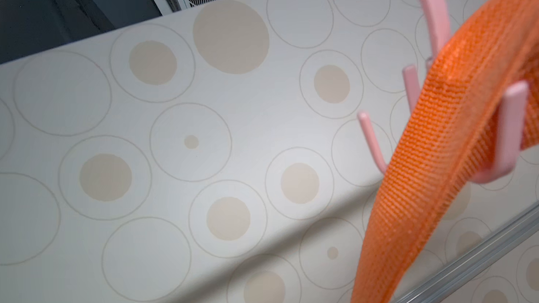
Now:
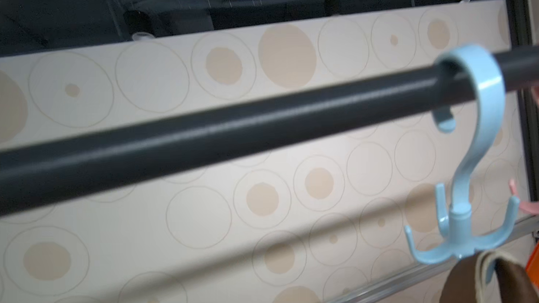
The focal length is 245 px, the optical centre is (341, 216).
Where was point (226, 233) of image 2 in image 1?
[186, 272]
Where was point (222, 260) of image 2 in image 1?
out of view
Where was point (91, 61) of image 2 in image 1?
out of view
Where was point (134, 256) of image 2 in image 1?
out of view
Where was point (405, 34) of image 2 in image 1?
out of view
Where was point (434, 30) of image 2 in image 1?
out of view
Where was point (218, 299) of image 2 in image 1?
out of view
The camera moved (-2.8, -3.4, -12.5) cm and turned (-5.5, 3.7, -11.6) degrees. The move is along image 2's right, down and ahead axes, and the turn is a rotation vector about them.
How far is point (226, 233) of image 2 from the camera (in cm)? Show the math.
Same point in image 1: (186, 272)
Lens distortion: small
Corrected for the turn = (186, 272) rotated by (5.5, -3.7, 11.6) degrees = (159, 215)
Parallax in x = 159 - 226 = -67 px
Pixels from centre = 159 - 341 = -182 px
Depth = (focal length * move right - pixels from centre * move ahead) / parallax = (245 * (-2.8) - (-182) * (-12.5)) / (-67) = (-686 - 2275) / (-67) = -2961 / (-67) = 44.2 cm
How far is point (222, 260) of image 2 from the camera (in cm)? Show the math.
Same point in image 1: out of view, so can't triangulate
Estimated depth ~ 44.8 cm
